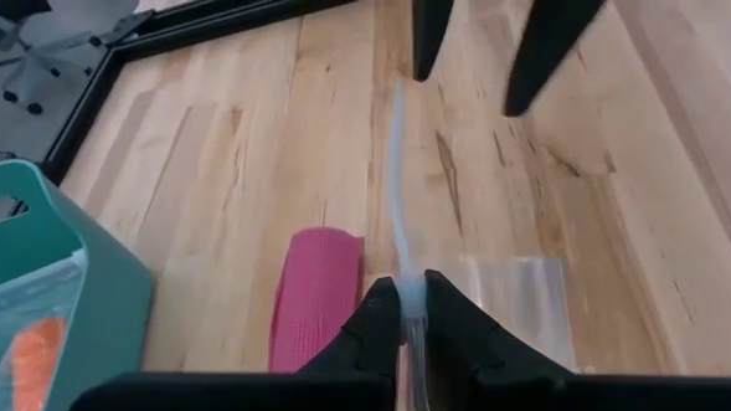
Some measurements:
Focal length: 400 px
the pink bandage roll @ (313, 298) vertical displacement from fingertip boresight, wrist camera: 3 inches down
the pink bandage roll @ (313, 298) offset from the gripper tips along pointing direction: 5 inches
the pink bandage roll @ (313, 298) lateral displacement from the fingertips: 2 inches left
